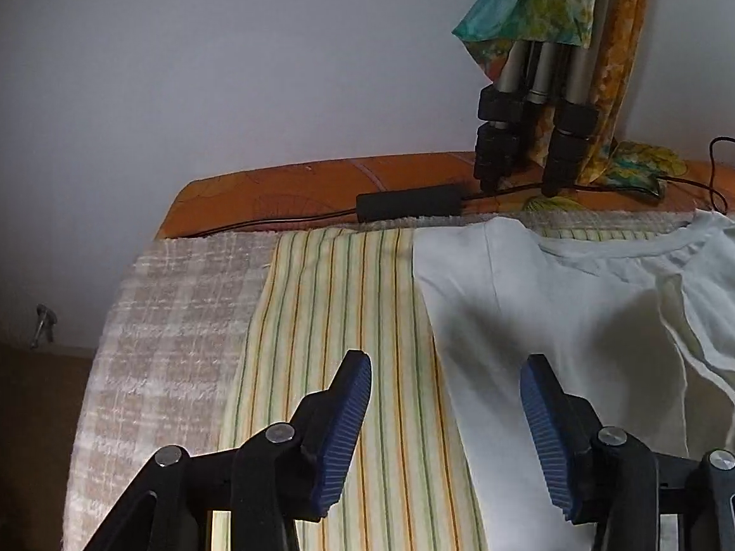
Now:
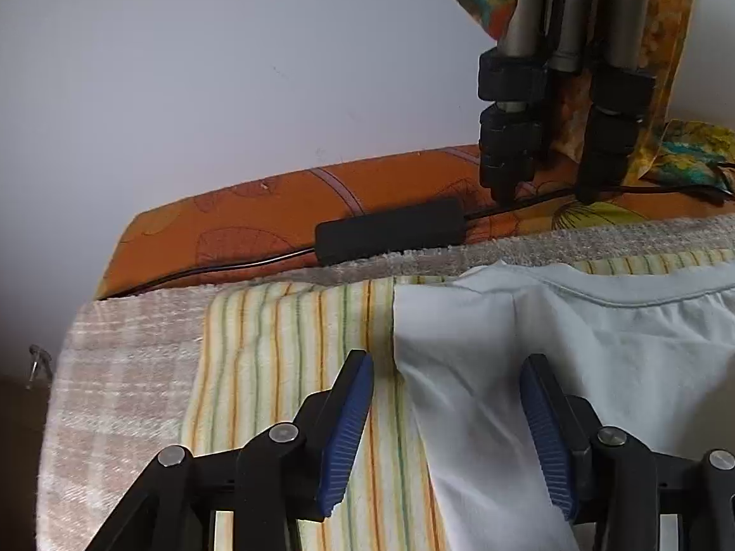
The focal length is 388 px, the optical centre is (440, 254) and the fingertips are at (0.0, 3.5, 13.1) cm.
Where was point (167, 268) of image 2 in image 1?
[228, 221]
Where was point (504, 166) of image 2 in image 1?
[491, 164]
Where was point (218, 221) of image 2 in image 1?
[271, 190]
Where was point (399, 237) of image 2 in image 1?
[415, 207]
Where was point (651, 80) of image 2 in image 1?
[595, 111]
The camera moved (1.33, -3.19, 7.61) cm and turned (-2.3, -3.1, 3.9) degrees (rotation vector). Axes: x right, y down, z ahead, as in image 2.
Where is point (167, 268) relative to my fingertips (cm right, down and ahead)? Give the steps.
Same point in image 1: (228, 221)
Lens distortion: too large to triangulate
Estimated depth ≈ 17.8 cm
Right of the camera ≈ -15.3 cm
Down from the camera ≈ 0.8 cm
From the fingertips = (right, down, depth) − fingertips = (-15.3, 0.8, 17.8) − (0.0, 3.5, 13.1) = (-15.3, -2.7, 4.7) cm
Would closing now pinch that exact spot? no
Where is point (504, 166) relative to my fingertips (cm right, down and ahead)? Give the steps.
Same point in image 1: (491, 164)
Lens distortion: too large to triangulate
Estimated depth ≈ 17.9 cm
Right of the camera = (x − centre x) × depth ÷ focal length = (504 − 440) × 17.9 ÷ 388 = 3.0 cm
Down from the camera = (y − centre y) × depth ÷ focal length = (166 − 254) × 17.9 ÷ 388 = -4.1 cm
From the fingertips = (right, down, depth) − fingertips = (3.0, -4.1, 17.9) − (0.0, 3.5, 13.1) = (3.0, -7.6, 4.8) cm
Would closing now pinch that exact spot? no
